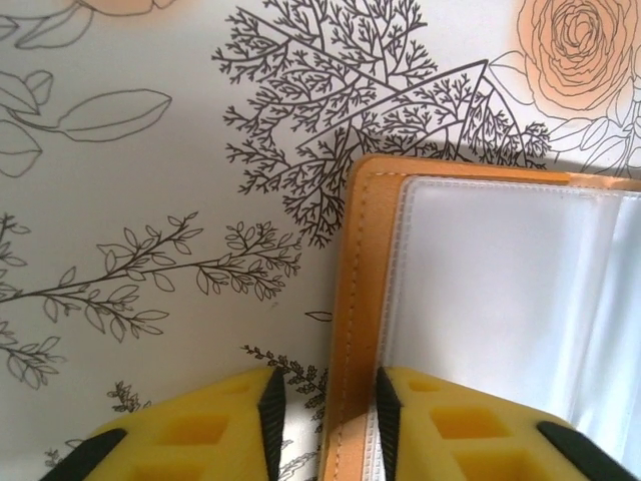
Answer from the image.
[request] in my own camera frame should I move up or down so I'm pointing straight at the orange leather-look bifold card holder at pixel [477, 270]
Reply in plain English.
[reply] Up, in its own frame.
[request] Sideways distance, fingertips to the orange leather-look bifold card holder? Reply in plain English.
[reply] 3.7 centimeters right.
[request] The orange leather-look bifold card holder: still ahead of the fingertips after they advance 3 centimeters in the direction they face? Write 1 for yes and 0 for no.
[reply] 0
